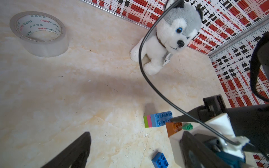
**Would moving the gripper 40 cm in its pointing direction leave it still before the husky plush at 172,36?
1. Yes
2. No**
2. No

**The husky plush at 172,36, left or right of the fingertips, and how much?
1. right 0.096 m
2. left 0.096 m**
1. right 0.096 m

